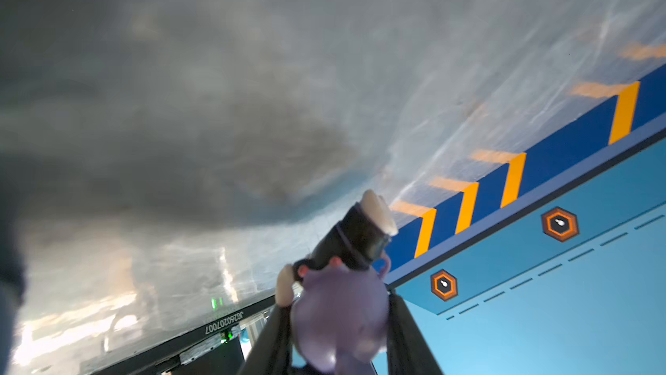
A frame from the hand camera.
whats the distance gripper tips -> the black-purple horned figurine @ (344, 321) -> Something like 2.0 cm.
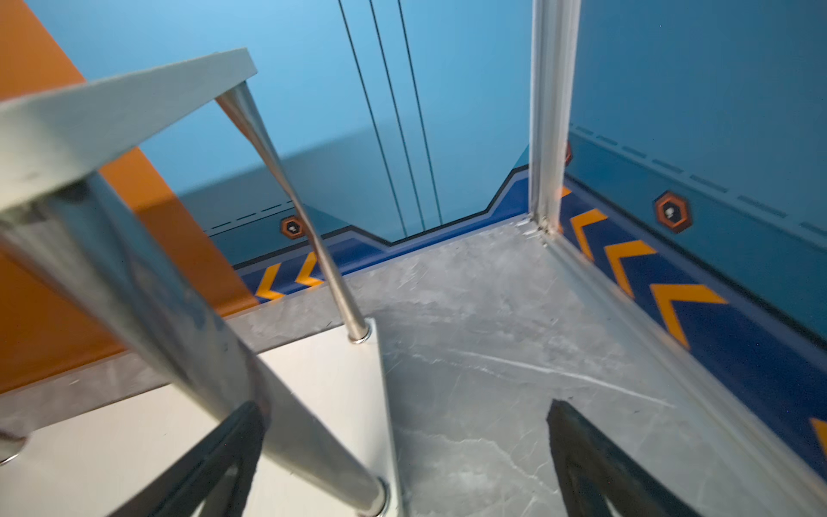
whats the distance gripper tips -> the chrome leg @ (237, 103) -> Something like 21.0 cm.
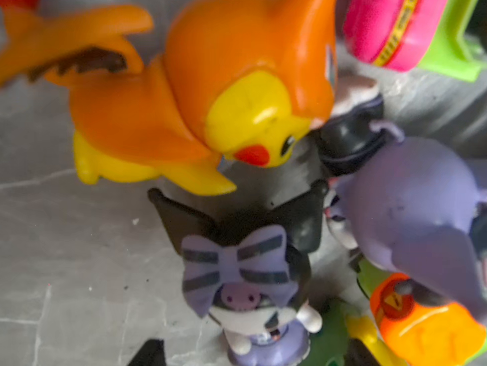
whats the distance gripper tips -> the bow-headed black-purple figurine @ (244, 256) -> Something like 3.0 cm.
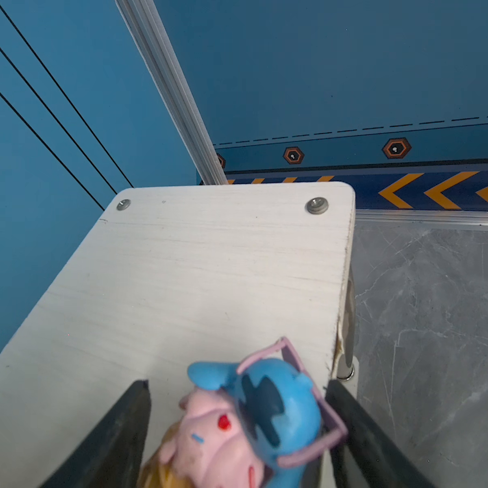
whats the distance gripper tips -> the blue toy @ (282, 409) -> Something like 3.0 cm.
